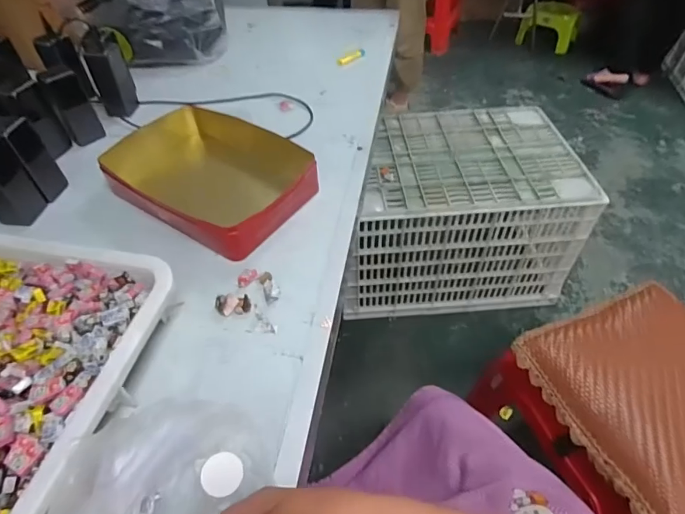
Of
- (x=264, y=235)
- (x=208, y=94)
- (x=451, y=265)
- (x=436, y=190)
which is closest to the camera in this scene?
(x=264, y=235)

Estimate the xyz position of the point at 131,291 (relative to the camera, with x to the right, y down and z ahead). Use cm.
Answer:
(-24.7, 4.1, 49.5)

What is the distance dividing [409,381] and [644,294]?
1.928 feet

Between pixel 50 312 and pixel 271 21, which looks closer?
pixel 50 312

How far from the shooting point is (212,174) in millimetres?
745

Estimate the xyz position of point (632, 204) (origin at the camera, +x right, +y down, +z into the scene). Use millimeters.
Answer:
(1125, -205, 1639)

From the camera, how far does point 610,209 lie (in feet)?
5.341

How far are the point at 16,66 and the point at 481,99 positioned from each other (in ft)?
6.502

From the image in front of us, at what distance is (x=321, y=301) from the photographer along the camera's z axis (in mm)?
542

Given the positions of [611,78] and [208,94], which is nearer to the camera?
[208,94]

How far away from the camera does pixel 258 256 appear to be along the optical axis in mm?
595

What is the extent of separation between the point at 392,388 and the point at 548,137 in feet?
2.712

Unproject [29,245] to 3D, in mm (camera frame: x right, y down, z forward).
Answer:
(-419, -16, 564)

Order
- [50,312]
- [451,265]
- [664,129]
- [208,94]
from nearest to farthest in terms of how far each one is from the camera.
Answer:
[50,312] → [208,94] → [451,265] → [664,129]

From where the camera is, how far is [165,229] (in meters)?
0.665

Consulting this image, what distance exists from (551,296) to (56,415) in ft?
4.166

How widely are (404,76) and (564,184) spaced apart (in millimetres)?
930

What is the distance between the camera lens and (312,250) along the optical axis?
59.8 centimetres

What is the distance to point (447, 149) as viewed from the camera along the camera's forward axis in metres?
1.162

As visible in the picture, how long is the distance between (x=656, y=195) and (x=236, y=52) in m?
1.656

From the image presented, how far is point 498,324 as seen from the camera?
1.241 meters

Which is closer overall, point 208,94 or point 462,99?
point 208,94

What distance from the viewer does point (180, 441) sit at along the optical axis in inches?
15.99
